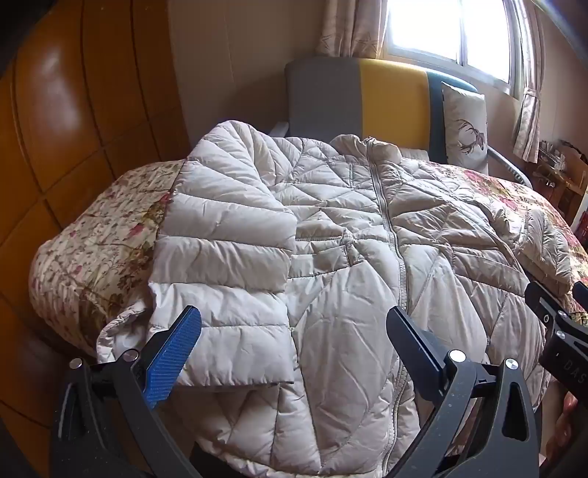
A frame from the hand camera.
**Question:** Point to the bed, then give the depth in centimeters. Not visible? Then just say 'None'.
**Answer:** (x=102, y=235), 40.4 centimetres

